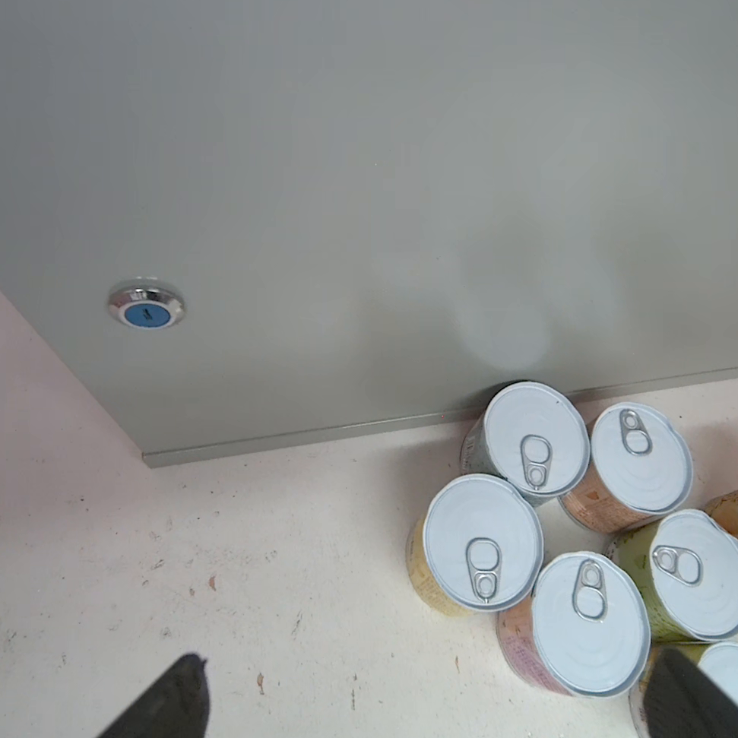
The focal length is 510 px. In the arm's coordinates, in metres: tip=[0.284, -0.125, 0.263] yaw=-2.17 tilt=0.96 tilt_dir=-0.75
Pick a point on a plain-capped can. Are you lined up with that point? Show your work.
Plain-capped can: at (528, 446)
Where the gripper would land if lowered vertically: (333, 684)
Error right in the picture ≈ 0.113 m
Error up in the picture ≈ 0.129 m
Picture right, in the arm's axes = (cos(yaw), sin(yaw)) = (cos(-2.17), sin(-2.17)) = (-0.564, -0.826)
Picture up, in the arm's axes = (-sin(yaw), cos(yaw)) = (0.826, -0.564)
Move = error right × picture right + error up × picture up = 0.113 × (-0.564, -0.826) + 0.129 × (0.826, -0.564) = (0.043, -0.166) m
Goal = tip + move = (0.284, -0.125) + (0.043, -0.166) = (0.327, -0.291) m
Distance to move = √(0.043² + (-0.166)²) = 0.171 m
Lined up (within 0.02 m)? 0.171 ≥ 0.02, so no
